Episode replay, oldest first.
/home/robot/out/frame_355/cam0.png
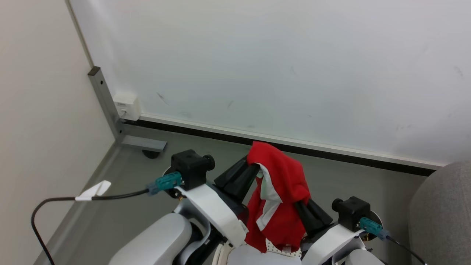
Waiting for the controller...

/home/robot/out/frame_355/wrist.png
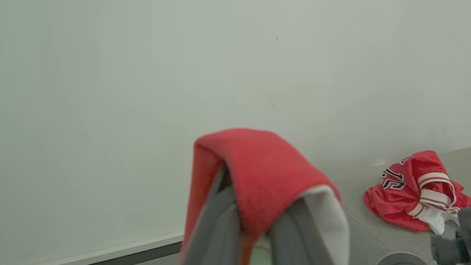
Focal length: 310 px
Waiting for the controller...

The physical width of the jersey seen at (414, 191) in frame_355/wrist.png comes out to 5.2in.
